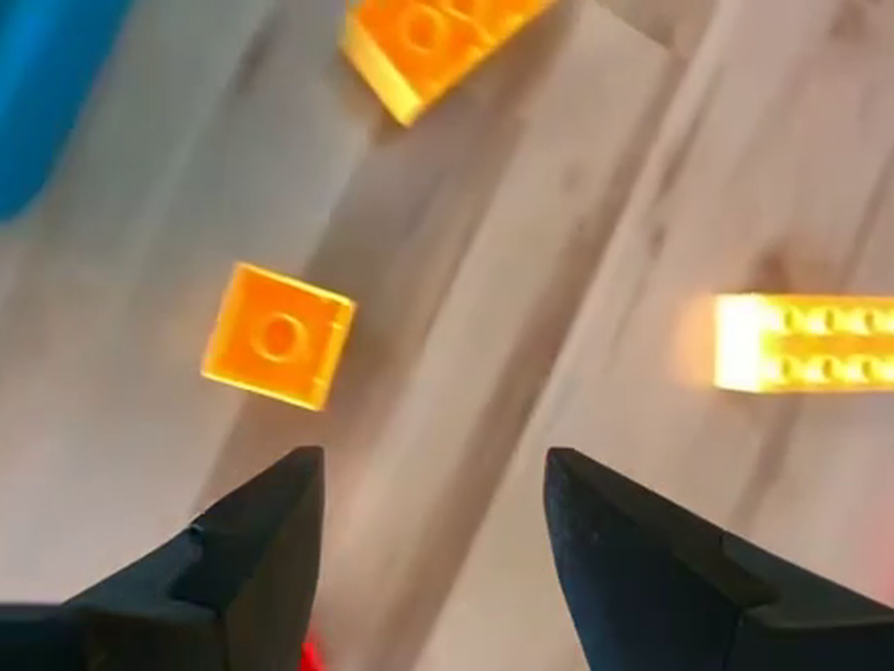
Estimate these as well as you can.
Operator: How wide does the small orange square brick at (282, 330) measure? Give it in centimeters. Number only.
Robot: 3.4
